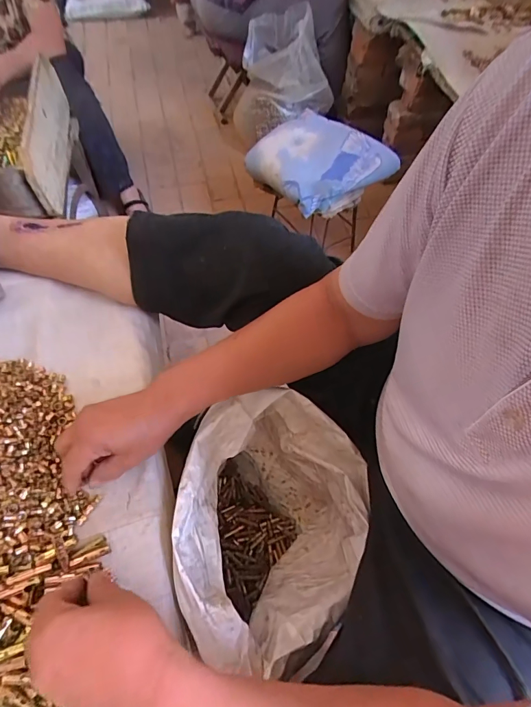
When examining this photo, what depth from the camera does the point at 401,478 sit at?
0.397m

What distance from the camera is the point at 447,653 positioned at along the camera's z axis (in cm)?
34.1

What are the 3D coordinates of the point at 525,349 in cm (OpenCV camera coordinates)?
(15.2, -0.3, 23.3)

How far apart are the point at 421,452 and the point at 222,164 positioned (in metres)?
1.532

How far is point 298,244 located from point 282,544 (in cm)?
53.2

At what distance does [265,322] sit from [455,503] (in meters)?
0.264

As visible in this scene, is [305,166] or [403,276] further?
[305,166]

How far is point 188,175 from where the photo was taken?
5.349 ft

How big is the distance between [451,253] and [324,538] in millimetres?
467

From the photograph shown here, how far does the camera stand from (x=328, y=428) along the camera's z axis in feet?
1.780

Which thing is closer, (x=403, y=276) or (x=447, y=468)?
(x=447, y=468)

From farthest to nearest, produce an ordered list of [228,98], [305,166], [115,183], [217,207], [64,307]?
[228,98] → [217,207] → [115,183] → [305,166] → [64,307]

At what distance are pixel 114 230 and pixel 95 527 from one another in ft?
1.236

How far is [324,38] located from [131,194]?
1119 millimetres

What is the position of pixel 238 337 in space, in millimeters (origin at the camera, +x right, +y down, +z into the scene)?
(-32, -19, 466)

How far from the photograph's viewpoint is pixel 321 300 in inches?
17.91

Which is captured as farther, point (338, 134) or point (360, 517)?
point (338, 134)

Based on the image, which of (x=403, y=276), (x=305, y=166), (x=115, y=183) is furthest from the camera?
(x=115, y=183)

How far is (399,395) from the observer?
40.2 centimetres

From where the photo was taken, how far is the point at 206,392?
43.5 centimetres

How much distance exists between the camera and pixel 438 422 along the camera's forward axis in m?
0.332

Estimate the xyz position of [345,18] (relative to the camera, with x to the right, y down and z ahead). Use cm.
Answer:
(36.2, -151.9, 179.9)

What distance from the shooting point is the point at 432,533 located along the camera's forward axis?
368 mm
